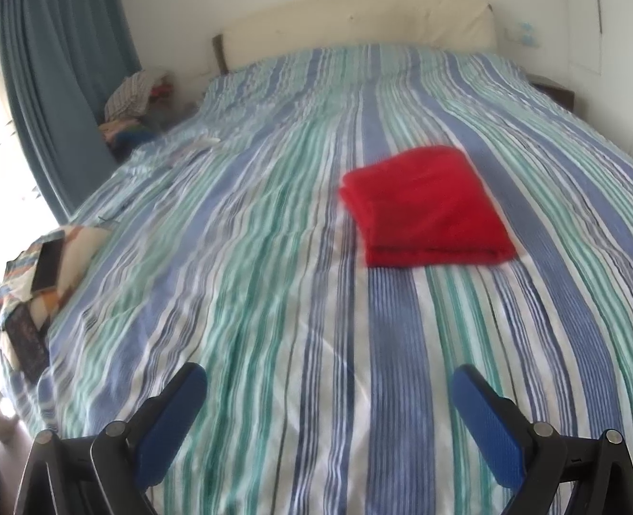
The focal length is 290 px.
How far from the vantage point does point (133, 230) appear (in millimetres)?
541

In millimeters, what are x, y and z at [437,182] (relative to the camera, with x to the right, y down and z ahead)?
(163, -105, 370)

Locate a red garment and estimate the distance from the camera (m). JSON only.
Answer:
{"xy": [429, 209], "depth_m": 0.337}

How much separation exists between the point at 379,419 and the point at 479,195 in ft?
0.957

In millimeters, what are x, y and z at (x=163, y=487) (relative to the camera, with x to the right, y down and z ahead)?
(-142, 202, 179)

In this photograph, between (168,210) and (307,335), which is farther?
(168,210)

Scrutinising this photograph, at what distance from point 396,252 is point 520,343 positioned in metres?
0.166

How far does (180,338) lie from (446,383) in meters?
0.282

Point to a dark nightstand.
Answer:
(553, 87)

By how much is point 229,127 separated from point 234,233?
711mm

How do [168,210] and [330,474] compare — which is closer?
[330,474]

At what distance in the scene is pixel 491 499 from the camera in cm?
13.1

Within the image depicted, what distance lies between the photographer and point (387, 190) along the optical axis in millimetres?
388

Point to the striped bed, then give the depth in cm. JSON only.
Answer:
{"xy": [260, 300], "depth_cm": 32.5}

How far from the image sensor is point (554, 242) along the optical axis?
0.293m

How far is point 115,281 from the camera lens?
42.2cm

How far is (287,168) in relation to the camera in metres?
0.566

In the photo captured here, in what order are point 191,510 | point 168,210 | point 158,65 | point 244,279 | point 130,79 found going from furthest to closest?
point 158,65 → point 130,79 → point 168,210 → point 244,279 → point 191,510

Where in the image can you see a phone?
[47,266]

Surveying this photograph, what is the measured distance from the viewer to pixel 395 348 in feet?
0.819

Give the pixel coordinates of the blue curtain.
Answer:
(59, 70)

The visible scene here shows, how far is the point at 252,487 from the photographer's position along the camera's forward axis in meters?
0.178

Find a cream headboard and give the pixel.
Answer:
(360, 27)
